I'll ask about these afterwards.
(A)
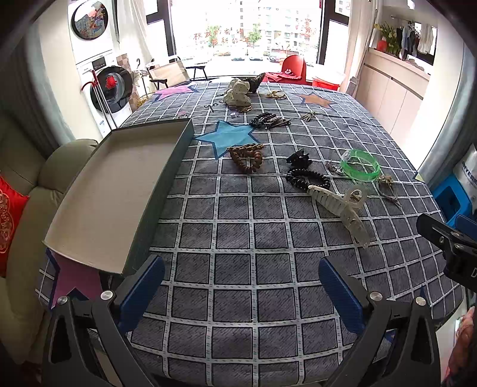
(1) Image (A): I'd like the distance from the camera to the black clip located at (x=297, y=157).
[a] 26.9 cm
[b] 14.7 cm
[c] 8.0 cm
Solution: a
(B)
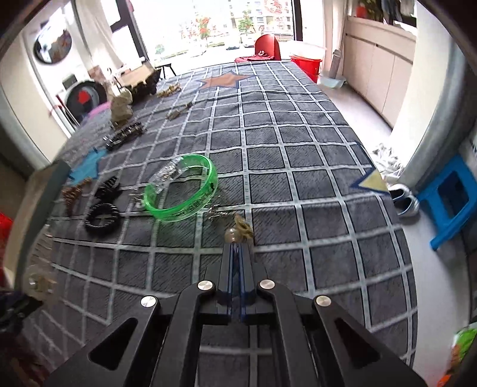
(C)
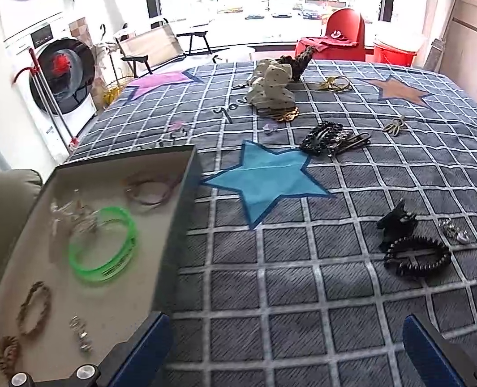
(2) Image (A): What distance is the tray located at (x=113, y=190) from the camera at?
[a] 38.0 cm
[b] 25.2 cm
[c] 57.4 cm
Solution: b
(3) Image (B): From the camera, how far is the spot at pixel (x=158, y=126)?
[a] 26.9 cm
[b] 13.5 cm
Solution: a
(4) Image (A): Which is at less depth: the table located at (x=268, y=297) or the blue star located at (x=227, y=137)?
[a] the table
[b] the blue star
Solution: a
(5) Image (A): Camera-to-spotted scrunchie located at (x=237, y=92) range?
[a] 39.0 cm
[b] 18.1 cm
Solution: a
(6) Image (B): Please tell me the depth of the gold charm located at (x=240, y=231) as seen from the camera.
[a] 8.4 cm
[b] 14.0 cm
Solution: b
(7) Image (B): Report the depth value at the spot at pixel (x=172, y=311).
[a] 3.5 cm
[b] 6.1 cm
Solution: b
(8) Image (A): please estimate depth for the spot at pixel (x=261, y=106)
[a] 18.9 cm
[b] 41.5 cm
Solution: b
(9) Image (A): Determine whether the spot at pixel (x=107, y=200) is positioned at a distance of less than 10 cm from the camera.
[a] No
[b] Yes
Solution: a
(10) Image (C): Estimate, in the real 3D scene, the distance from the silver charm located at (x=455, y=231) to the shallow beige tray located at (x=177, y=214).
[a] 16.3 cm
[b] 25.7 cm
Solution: b
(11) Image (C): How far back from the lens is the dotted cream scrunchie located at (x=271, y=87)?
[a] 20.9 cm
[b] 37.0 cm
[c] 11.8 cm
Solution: b
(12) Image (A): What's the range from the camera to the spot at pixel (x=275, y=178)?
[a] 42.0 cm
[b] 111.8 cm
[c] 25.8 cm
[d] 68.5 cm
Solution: c
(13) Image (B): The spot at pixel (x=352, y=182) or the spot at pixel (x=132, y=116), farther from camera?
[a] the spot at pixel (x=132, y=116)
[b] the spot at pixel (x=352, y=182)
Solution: a
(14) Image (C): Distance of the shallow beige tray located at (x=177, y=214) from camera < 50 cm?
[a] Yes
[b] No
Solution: a
